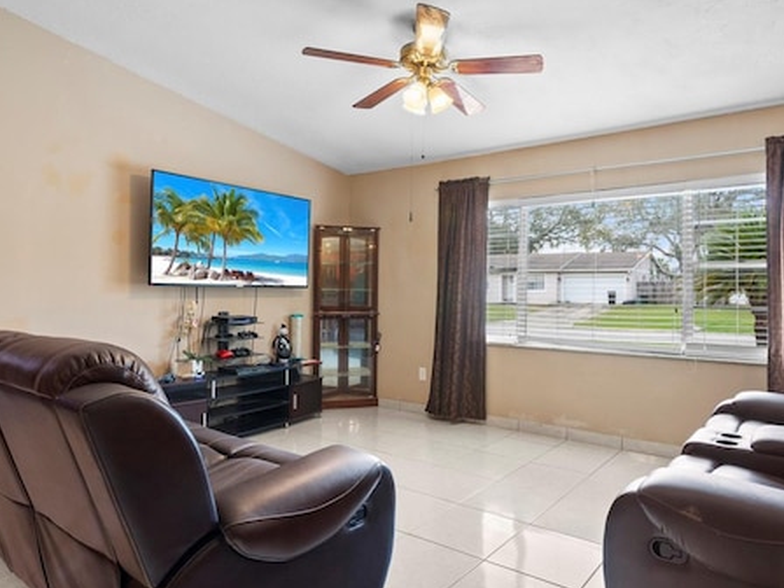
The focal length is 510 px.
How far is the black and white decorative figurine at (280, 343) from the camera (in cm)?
473.8
